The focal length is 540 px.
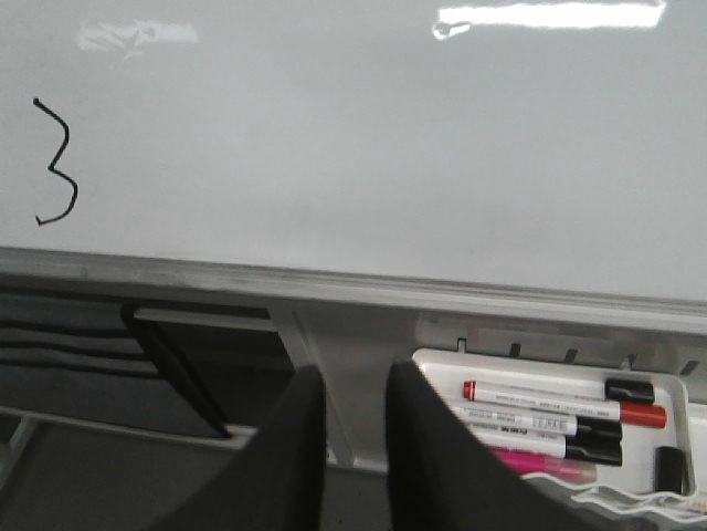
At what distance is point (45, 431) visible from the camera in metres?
1.21

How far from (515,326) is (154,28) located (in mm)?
263

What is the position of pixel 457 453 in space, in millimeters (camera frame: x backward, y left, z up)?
(-79, -14, -29)

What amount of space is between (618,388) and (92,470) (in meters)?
1.12

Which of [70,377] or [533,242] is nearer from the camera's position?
[533,242]

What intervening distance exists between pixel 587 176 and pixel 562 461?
22.7 cm

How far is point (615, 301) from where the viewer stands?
291mm

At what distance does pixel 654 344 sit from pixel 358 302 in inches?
8.39

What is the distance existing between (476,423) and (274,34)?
0.30m

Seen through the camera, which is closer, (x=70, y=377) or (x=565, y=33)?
(x=565, y=33)

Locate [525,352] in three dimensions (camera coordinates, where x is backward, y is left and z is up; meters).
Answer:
(-0.422, -0.130, -0.076)

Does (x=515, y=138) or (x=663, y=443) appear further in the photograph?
(x=663, y=443)

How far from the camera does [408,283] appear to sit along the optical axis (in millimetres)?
316

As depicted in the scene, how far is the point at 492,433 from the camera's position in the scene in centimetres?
40.7

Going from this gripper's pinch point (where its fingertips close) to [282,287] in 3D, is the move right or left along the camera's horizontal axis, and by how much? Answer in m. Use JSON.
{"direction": "left", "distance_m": 0.048}

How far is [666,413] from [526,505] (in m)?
0.40

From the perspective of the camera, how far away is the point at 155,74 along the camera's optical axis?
0.999ft

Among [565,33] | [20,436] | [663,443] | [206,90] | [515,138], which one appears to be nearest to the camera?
[565,33]

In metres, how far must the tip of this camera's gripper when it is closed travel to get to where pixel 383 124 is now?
0.19

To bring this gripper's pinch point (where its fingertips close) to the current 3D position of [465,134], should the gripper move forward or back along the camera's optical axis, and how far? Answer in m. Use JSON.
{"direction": "forward", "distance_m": 0.158}

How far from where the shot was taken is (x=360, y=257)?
0.32 metres

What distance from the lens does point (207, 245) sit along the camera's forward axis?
340 mm

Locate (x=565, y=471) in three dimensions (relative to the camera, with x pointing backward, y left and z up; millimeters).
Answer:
(-389, -148, -155)

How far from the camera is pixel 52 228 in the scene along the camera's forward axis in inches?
14.32

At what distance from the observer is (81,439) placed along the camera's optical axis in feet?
3.94

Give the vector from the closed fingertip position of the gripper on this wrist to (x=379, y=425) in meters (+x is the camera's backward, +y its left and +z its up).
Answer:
(-0.472, -0.023, -0.154)

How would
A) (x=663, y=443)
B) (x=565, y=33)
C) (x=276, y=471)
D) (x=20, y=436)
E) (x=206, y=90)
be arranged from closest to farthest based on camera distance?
(x=276, y=471) → (x=565, y=33) → (x=206, y=90) → (x=663, y=443) → (x=20, y=436)
